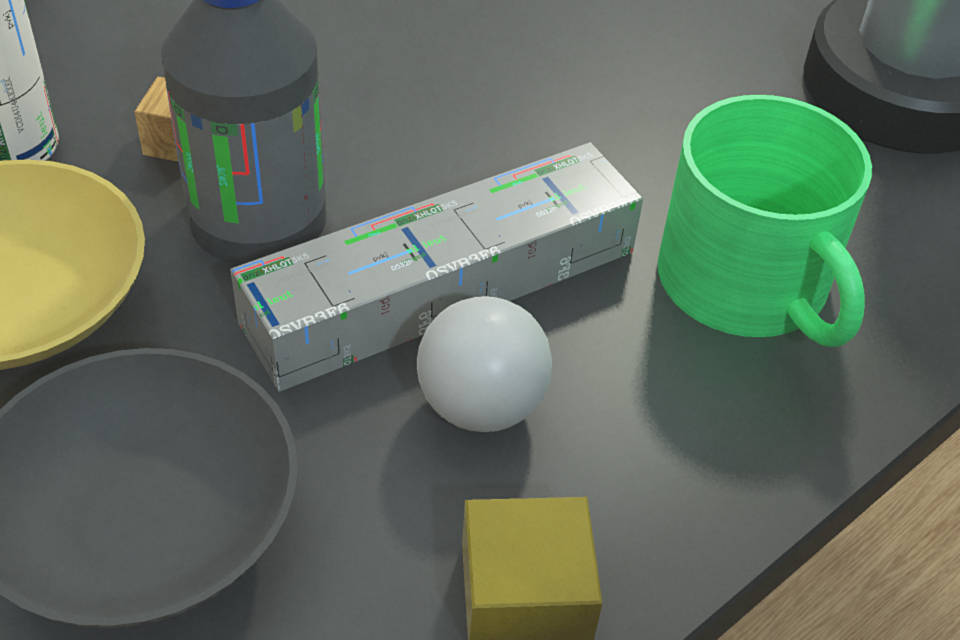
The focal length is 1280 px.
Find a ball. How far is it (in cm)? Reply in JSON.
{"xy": [484, 364], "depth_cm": 51.0}
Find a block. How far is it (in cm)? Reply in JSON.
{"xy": [530, 569], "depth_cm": 46.8}
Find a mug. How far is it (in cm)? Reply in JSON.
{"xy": [755, 249], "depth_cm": 55.3}
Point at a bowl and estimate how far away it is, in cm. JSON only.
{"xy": [138, 486], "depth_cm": 51.8}
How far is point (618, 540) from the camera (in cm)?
51.7
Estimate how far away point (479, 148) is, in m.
0.672
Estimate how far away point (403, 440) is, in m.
0.545
